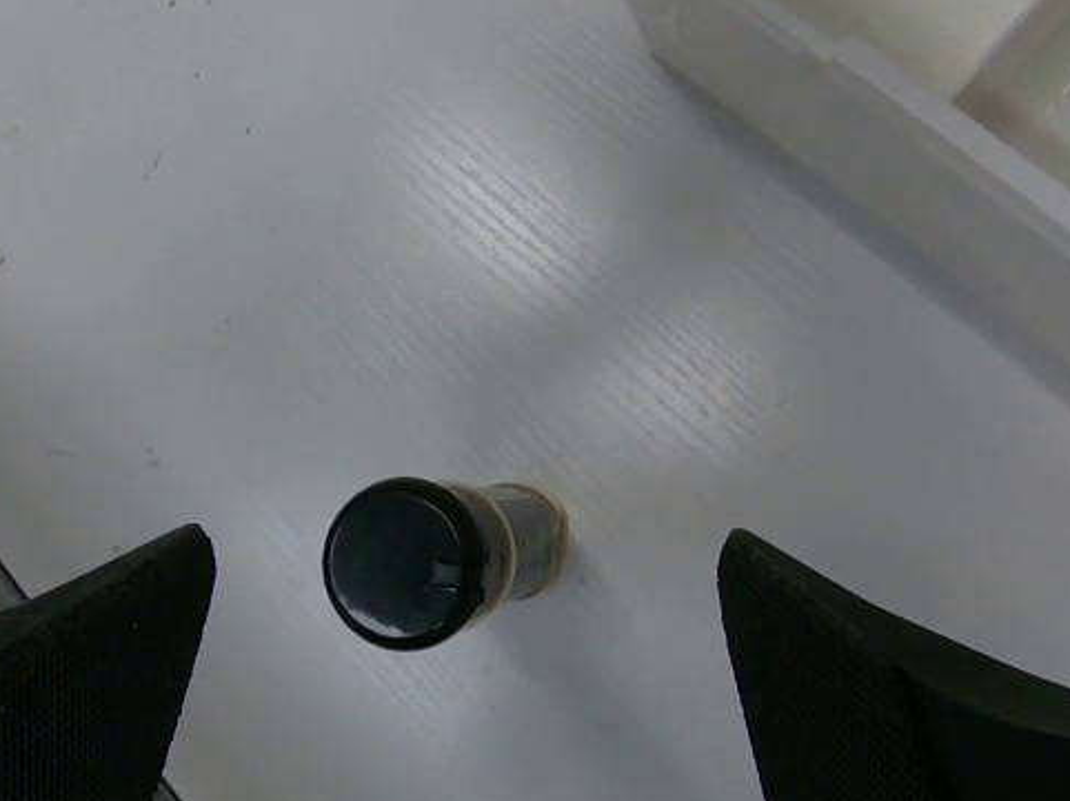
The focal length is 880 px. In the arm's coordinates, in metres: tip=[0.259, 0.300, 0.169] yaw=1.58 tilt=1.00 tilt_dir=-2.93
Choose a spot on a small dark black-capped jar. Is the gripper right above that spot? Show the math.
Small dark black-capped jar: pixel (425, 555)
Spot straight below the gripper: (614, 532)
Error right in the picture ≈ -0.026 m
Error up in the picture ≈ -0.005 m
Picture right, in the arm's axes = (cos(yaw), sin(yaw)) = (cos(1.58), sin(1.58)) = (-0.009, 1.000)
Picture up, in the arm's axes = (-sin(yaw), cos(yaw)) = (-1.000, -0.009)
Move = error right × picture right + error up × picture up = -0.026 × (-0.009, 1.000) + (-0.005) × (-1.000, -0.009) = (0.005, -0.026) m
New position = tip + move = (0.259, 0.300) + (0.005, -0.026) = (0.264, 0.274) m
Distance to move = √(0.005² + (-0.026)²) = 0.026 m
Lined up (within 0.02 m)? 0.026 ≥ 0.02, so no
